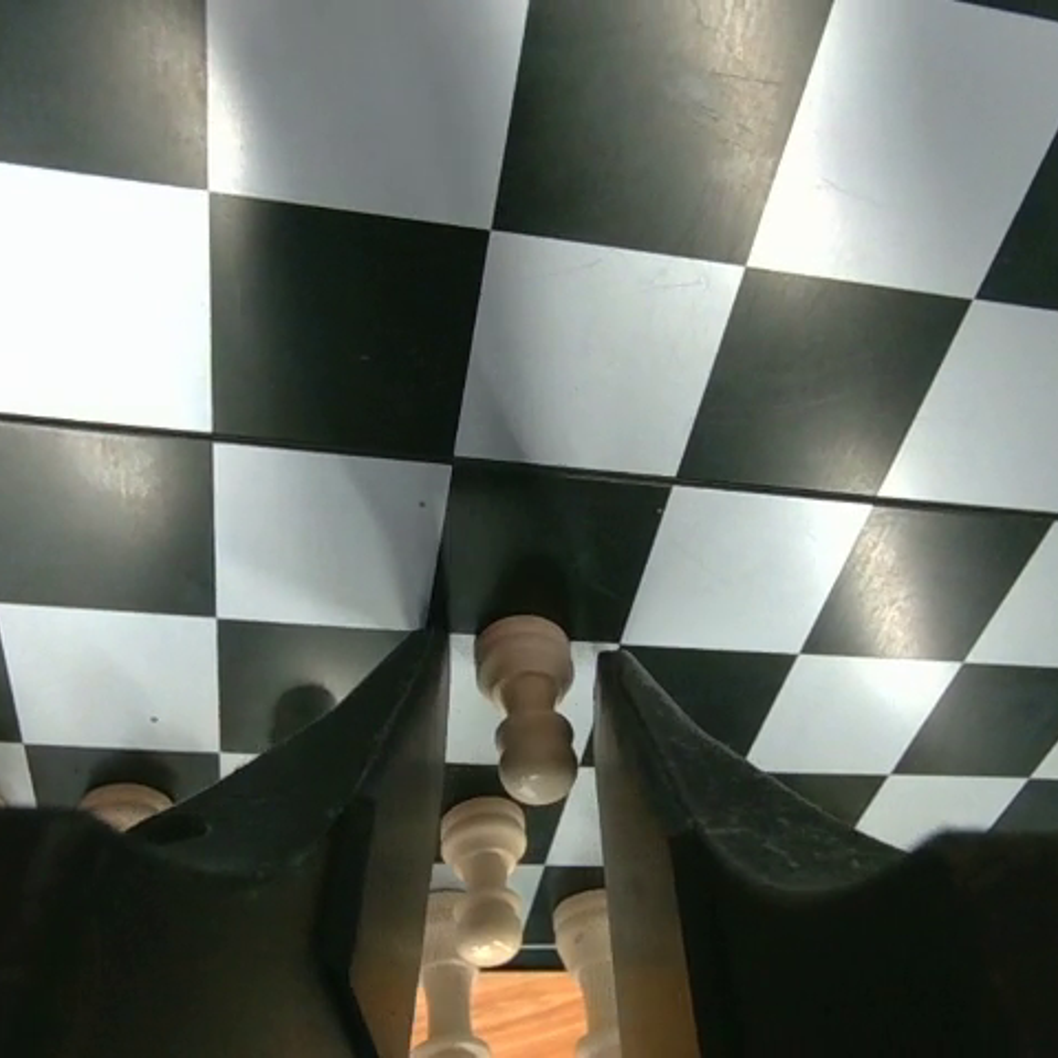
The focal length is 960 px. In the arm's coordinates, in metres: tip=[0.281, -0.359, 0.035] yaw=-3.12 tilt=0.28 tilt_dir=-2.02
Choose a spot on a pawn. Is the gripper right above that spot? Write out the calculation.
Pawn: pixel (521, 651)
Where the gripper would land: (517, 657)
Gap right in the image ≈ 0.001 m
Gap up in the image ≈ 0.004 m
Image right, in the arm's axes = (cos(yaw), sin(yaw)) = (cos(-3.12), sin(-3.12)) = (-1.000, -0.022)
Image up, in the arm's axes = (-sin(yaw), cos(yaw)) = (0.022, -1.000)
Move = gap right * image right + gap up * image up = 0.001 * (-1.000, -0.022) + 0.004 * (0.022, -1.000) = (-0.001, -0.004) m
Target = tip + move = (0.281, -0.359) + (-0.001, -0.004) = (0.280, -0.363) m
Distance to move = sqrt((-0.001)^2 + (-0.004)^2) = 0.004 m
Lined up (within 0.02 m)? 0.004 < 0.02, so yes
